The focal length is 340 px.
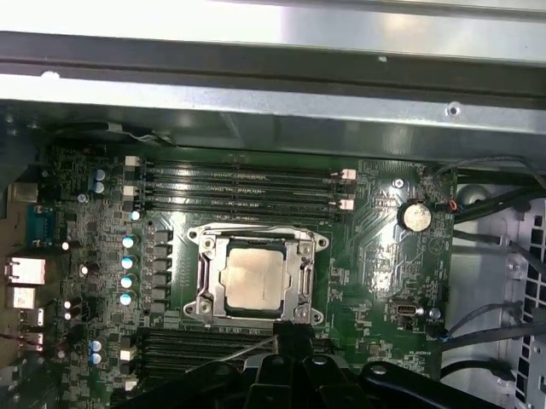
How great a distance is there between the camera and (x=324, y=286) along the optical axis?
0.827 feet

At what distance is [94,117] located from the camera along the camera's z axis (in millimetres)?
178

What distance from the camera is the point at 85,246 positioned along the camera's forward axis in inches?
9.87

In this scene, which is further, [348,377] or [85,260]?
[85,260]

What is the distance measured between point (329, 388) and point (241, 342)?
169 millimetres

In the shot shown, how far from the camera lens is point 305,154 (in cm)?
24.6

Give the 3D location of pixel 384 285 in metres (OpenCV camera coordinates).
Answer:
(0.084, 0.057, 0.252)

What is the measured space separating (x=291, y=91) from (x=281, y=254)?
160 millimetres

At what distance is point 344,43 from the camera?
94mm

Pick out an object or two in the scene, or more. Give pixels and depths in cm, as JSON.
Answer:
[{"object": "cpu", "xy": [256, 279], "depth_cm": 24.3}, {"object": "motherboard socket", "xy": [204, 281], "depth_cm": 24.7}]

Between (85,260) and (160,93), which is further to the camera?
(85,260)

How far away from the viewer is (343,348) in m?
0.254

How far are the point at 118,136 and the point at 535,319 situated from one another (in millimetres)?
325

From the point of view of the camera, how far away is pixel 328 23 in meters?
0.092

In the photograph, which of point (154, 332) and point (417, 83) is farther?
point (154, 332)

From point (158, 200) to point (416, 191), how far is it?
0.191 metres

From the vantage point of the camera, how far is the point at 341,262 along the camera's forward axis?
0.825 feet

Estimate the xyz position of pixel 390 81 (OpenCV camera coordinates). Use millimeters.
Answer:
(34, -37, 96)
